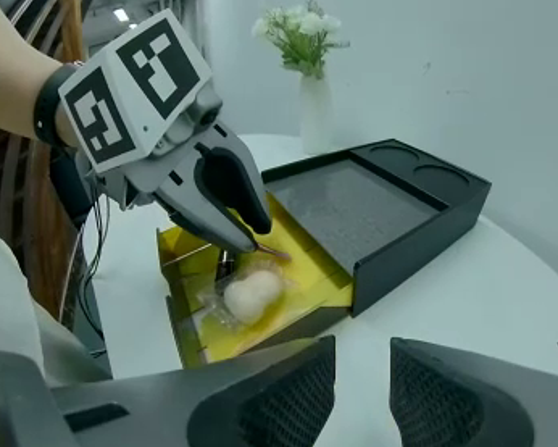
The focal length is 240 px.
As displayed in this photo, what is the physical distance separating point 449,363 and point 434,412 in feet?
0.064

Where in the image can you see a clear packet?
(249, 291)

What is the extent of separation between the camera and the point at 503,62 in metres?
0.206

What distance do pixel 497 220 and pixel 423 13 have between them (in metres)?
0.397

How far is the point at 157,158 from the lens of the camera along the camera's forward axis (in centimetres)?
17.9

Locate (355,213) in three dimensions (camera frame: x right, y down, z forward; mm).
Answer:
(83, -11, 258)

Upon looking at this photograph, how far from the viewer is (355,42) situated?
48.0 cm

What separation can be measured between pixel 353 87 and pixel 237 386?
63.6 centimetres

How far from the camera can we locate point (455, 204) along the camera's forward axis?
8.73 inches

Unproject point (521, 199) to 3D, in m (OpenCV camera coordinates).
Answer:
(0.355, -0.039, 0.242)

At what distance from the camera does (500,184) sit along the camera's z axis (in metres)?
0.271

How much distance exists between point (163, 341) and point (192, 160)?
18.3 cm

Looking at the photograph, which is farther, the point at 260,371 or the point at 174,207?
the point at 174,207

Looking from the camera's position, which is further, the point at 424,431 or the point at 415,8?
the point at 415,8

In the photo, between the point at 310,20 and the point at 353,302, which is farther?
the point at 310,20

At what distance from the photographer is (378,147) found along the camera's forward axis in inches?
14.60

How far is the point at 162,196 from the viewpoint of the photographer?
18.2 cm

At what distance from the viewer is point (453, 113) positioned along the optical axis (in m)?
0.316
